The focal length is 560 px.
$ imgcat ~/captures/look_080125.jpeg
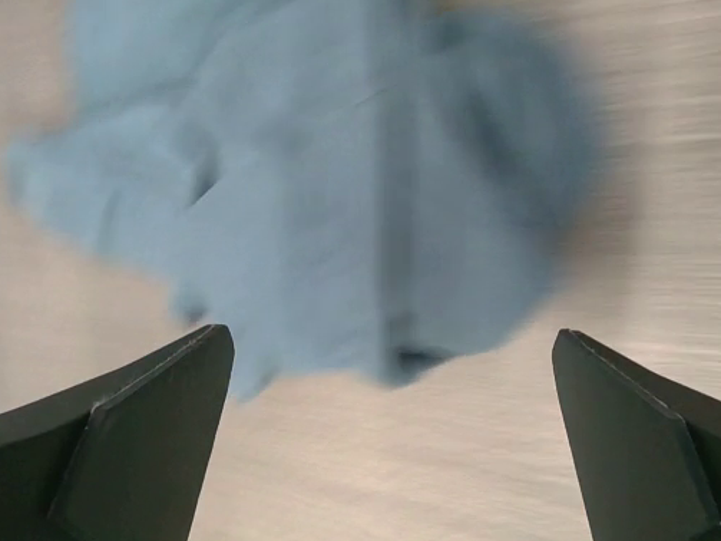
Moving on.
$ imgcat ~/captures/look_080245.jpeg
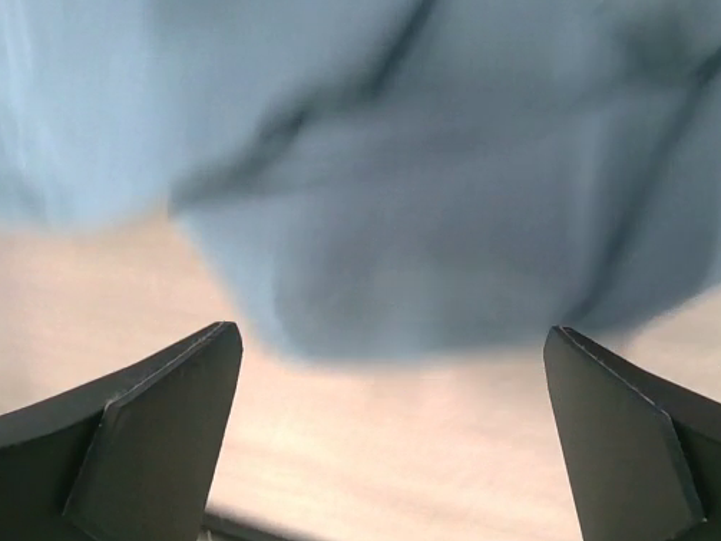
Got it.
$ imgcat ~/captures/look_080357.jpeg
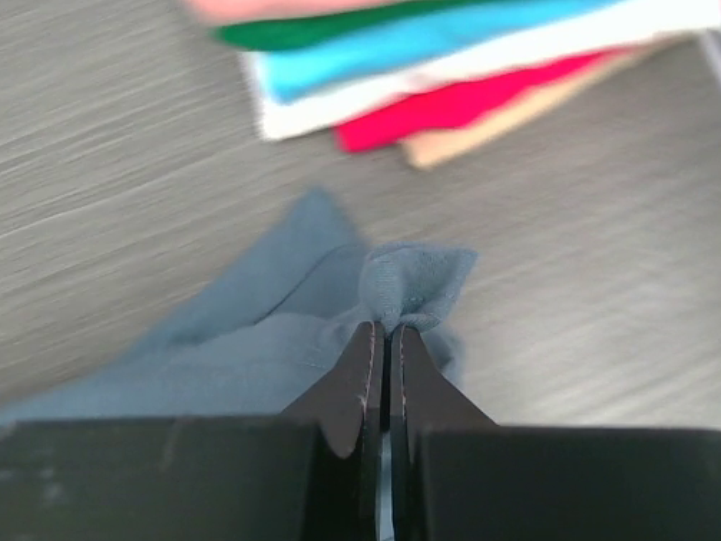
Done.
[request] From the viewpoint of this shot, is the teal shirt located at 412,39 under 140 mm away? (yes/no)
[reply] No.
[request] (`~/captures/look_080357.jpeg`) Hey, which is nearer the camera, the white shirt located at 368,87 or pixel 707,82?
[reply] The white shirt located at 368,87.
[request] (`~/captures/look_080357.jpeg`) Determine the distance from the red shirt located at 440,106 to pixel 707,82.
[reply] 170 mm.
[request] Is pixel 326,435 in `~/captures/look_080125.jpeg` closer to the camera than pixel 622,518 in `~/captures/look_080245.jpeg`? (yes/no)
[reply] No.
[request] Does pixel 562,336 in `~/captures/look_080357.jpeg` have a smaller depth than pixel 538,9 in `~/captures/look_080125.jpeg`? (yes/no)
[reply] No.
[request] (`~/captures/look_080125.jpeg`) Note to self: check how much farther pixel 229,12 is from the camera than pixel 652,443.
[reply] 215 mm.
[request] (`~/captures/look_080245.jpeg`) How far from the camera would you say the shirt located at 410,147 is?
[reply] 198 mm.
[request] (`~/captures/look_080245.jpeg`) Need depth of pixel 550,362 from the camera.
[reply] 147 mm.
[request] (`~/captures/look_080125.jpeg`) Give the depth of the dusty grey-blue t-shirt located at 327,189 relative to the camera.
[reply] 289 mm.
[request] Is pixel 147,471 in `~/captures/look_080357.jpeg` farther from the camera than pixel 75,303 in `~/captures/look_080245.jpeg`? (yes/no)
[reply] No.
